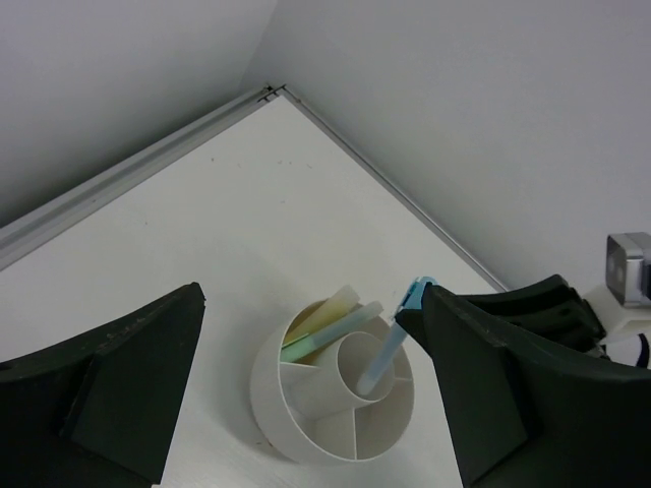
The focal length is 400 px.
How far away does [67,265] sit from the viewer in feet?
1.211

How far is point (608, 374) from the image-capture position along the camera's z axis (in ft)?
0.209

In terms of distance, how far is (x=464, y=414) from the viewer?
107 millimetres

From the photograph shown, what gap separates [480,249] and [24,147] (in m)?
0.722

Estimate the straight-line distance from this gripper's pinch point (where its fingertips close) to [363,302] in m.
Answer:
0.390

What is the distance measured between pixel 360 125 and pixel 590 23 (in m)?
0.368

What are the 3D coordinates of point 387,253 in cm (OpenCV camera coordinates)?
(8.7, 1.3, 60.1)

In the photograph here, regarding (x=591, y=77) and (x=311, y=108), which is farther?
(x=311, y=108)

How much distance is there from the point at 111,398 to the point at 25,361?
0.060 ft

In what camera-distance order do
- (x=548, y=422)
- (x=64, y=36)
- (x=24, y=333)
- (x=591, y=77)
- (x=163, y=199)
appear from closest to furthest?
(x=548, y=422)
(x=24, y=333)
(x=64, y=36)
(x=163, y=199)
(x=591, y=77)

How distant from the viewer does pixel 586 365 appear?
0.239 ft

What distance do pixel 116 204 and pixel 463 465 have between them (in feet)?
1.383

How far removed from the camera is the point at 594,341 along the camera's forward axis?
0.804ft

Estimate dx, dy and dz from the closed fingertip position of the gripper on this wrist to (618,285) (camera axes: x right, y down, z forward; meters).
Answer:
(0.190, 0.007, 0.101)

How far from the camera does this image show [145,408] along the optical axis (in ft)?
0.342

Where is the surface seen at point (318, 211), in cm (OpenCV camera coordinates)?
(-1.5, -4.7, 57.1)

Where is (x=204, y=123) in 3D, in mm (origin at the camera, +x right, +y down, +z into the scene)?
(-178, -173, 568)

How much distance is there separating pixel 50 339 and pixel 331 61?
59.3 cm

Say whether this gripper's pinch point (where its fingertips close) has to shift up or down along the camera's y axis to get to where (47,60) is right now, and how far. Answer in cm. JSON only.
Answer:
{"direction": "up", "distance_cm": 18.8}

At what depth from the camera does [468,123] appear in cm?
65.3

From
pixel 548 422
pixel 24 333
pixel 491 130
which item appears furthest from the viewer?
pixel 491 130

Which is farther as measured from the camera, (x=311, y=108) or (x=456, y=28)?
(x=311, y=108)

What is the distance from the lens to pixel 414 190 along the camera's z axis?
768 millimetres

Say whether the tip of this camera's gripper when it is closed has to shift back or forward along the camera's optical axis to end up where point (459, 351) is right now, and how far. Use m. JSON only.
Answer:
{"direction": "back", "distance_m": 0.039}

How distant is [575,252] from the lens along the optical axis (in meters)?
0.694

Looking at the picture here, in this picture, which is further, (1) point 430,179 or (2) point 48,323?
(1) point 430,179

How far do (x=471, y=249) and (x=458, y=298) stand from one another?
70.5cm
